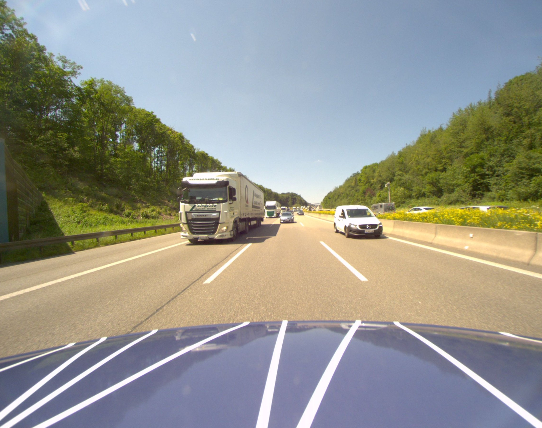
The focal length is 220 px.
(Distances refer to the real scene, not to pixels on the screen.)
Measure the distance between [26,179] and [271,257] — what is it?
18.6m

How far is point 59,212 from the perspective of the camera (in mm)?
23429

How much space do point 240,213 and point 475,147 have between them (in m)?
55.1

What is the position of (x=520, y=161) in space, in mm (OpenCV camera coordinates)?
(33689, -7062, 26898)

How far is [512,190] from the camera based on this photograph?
25879mm

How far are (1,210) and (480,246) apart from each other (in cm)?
1768

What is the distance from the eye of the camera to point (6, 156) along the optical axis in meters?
10.5

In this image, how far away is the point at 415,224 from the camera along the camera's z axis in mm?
10107

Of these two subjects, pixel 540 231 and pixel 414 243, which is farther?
pixel 414 243

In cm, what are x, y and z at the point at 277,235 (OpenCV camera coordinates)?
(49, 148, 1463)

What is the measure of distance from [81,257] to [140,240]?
18.0 ft

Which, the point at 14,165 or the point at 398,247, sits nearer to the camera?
the point at 398,247

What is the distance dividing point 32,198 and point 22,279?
634 inches

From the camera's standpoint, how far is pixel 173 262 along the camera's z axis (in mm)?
7968

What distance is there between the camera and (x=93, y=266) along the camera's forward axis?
7750mm

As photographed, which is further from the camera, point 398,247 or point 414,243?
point 414,243

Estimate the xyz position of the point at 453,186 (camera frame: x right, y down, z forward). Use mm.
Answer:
(38329, -5714, 42766)

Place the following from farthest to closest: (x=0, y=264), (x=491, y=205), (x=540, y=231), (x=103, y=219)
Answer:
(x=491, y=205) → (x=103, y=219) → (x=0, y=264) → (x=540, y=231)

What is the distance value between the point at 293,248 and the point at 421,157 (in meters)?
67.7

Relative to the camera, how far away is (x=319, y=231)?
1634 centimetres

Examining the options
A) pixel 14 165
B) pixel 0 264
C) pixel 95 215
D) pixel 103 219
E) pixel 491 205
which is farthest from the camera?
pixel 491 205

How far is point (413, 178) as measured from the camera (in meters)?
62.4

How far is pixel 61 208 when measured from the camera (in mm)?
23606
